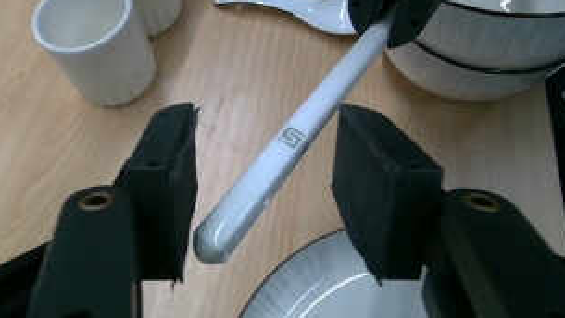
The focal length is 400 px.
Q1. Depth of the surface at (347, 17) from the viewer?
A1. 299 millimeters

Q2. distance from camera to the surface at (391, 24)?
A2. 126 millimeters

Q3. Is the gap between the camera and the surface at (143, 244) smaller than 50 millimeters? (Y/N)
A3. N

Q4. In this image, which is closer: the surface at (369, 259) or the surface at (493, 80)?
A4. The surface at (369, 259)

Q5. How distant is the surface at (493, 80) from the surface at (347, 17)?
A5. 115 millimeters

Q6. What's the distance to the surface at (136, 200) from the camera position?
A6. 74 millimeters

Q7. How far does the surface at (386, 143) lie from the point of view of this shot?
A7. 85 millimeters

